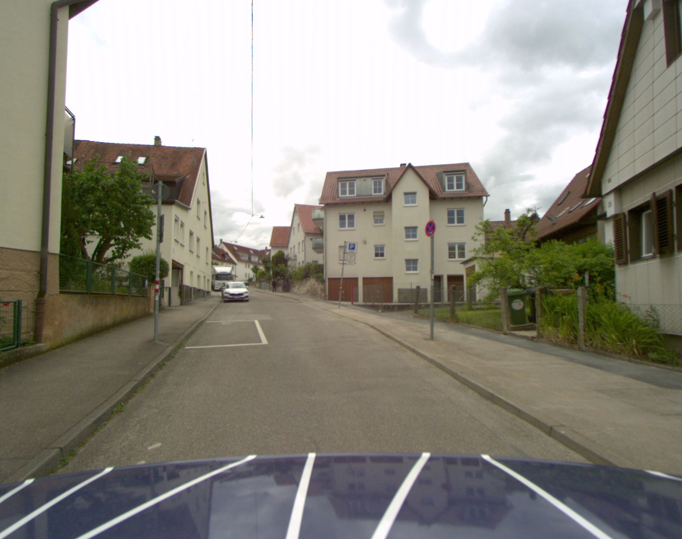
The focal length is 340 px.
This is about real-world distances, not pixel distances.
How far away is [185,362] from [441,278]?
24.6 meters

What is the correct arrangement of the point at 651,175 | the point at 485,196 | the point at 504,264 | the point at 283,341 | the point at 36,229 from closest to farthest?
the point at 36,229 → the point at 651,175 → the point at 283,341 → the point at 504,264 → the point at 485,196

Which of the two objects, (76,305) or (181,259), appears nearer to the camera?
(76,305)

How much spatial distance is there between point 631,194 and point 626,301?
84.8 inches

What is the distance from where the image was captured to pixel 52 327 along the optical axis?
568cm

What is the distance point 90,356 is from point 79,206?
5.17 meters

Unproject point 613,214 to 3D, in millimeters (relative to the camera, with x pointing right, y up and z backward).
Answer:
(5688, 1132, -7750)

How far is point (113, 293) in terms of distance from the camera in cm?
914

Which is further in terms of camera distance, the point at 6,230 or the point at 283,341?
the point at 283,341

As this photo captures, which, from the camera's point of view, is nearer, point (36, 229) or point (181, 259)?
point (36, 229)

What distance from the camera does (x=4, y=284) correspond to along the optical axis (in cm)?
508

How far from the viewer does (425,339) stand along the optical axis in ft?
32.5

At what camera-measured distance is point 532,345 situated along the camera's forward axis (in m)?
8.15

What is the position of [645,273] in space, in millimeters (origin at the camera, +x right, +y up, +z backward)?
(5595, -87, -6819)

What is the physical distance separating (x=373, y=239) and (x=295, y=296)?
932cm

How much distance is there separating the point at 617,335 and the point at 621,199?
2992mm

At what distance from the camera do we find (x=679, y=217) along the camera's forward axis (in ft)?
19.6

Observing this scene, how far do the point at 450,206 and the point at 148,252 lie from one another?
22.0 metres

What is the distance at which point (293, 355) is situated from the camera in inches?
287

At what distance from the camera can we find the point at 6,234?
5.17m

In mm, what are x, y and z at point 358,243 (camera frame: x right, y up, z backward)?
(1229, 2124, -28309)

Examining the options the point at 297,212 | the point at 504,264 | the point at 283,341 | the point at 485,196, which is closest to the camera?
the point at 283,341

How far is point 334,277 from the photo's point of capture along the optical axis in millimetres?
28213
